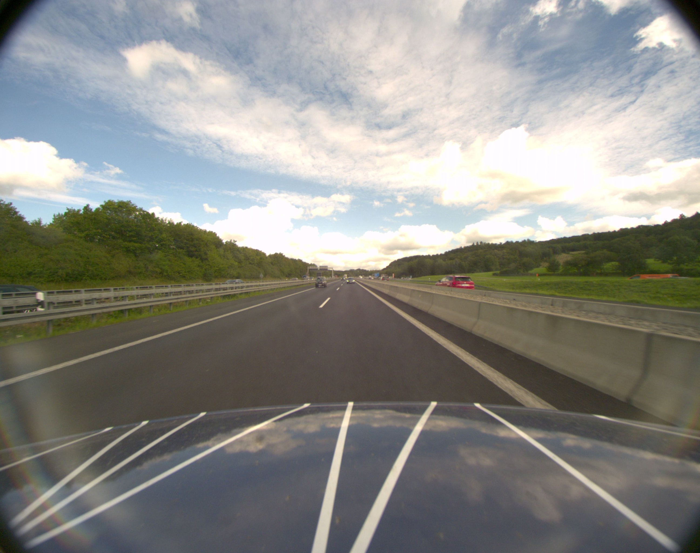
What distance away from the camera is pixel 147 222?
138 ft

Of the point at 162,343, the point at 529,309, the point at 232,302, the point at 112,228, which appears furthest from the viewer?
the point at 112,228

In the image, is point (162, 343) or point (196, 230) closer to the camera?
point (162, 343)

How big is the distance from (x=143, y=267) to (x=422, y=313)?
4561cm

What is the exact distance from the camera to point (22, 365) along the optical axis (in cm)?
516

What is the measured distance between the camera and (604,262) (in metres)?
76.5

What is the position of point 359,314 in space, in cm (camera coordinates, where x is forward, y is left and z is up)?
(1080, -35, -155)

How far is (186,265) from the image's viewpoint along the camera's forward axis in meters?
48.0

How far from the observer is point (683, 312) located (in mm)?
11616

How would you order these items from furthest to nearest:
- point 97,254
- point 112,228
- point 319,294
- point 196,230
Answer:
point 196,230 → point 112,228 → point 97,254 → point 319,294

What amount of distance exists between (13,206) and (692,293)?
7017cm

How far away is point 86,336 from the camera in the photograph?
784 cm

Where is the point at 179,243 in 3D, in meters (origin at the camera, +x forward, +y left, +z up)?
(49.44, 34.61, 7.21)

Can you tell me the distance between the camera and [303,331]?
774 cm

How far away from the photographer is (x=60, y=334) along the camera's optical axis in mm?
8390

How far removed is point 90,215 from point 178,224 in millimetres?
15779

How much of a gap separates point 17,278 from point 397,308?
123 feet

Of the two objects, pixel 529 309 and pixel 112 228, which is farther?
pixel 112 228

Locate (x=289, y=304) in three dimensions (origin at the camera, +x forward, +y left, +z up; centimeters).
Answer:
(1583, 396, -161)

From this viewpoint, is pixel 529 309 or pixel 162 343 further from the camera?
pixel 529 309

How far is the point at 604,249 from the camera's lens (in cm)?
7779

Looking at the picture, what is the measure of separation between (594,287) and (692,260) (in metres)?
75.1

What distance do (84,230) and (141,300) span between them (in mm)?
36129
